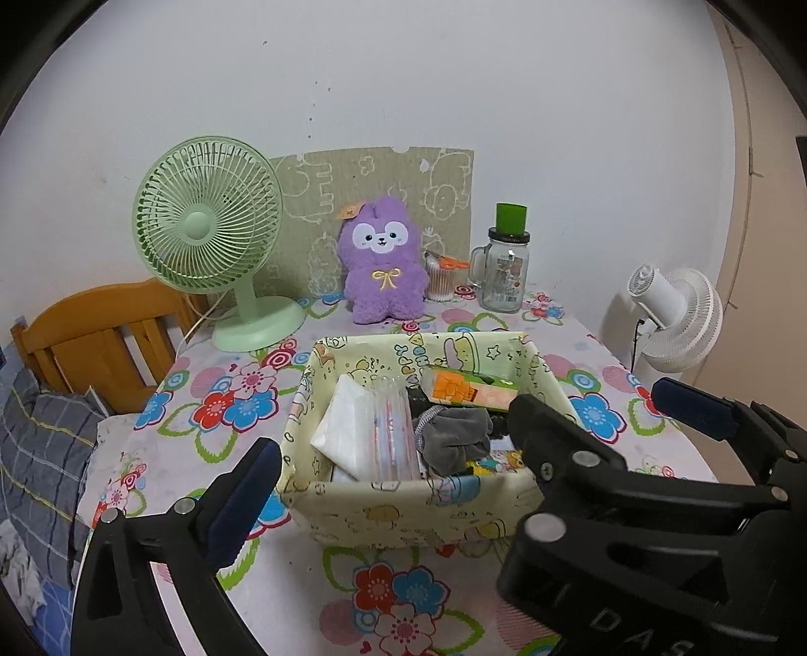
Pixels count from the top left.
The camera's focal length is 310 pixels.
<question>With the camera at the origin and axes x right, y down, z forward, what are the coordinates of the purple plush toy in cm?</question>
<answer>-4.3, -17.5, 47.2</answer>
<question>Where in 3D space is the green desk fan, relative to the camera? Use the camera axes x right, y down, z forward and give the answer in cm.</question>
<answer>-23.2, -17.1, 27.9</answer>
